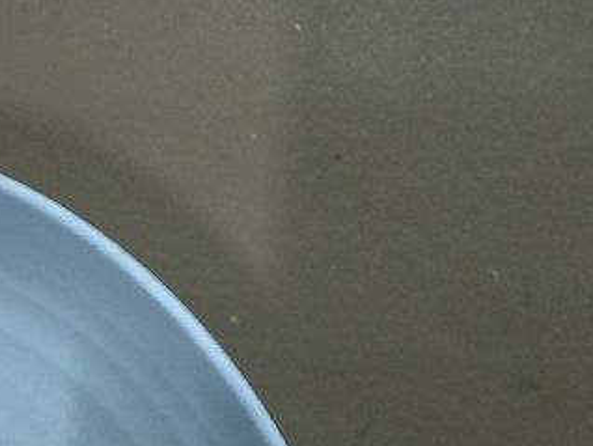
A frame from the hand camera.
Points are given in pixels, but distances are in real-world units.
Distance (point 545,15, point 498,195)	37 millimetres.
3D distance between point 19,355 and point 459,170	97 millimetres.
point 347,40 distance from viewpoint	177 millimetres.
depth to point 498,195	171 millimetres.
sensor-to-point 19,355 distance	176 millimetres.
